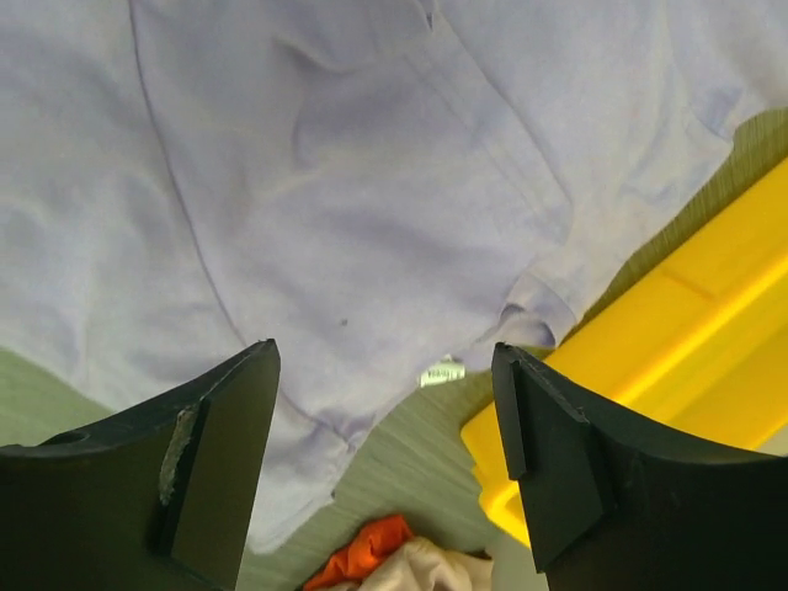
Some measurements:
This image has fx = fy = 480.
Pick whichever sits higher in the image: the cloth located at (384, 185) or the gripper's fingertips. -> The cloth located at (384, 185).
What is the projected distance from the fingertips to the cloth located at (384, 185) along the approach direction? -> 90 millimeters.
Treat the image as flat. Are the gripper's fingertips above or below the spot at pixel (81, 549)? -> Above.
